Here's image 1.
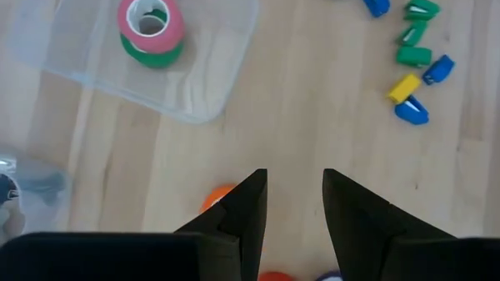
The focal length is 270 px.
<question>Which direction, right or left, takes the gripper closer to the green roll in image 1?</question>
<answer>Left</answer>
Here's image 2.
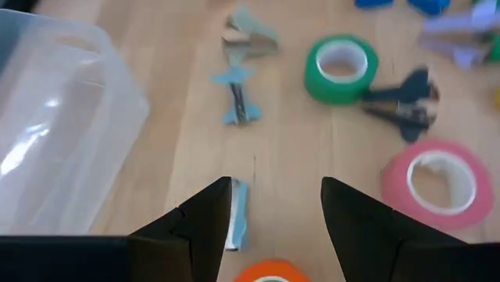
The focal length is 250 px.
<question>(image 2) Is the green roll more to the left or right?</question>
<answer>Right</answer>
